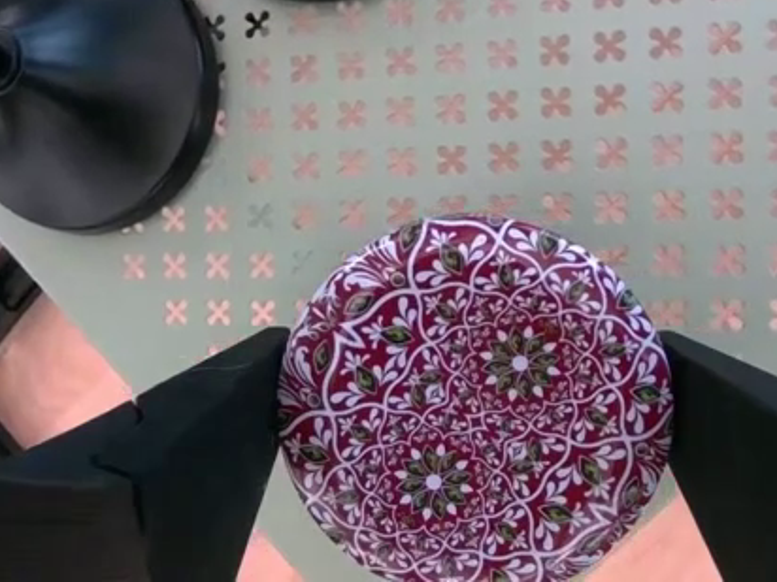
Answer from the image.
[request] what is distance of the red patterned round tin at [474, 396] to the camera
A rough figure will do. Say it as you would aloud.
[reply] nine centimetres
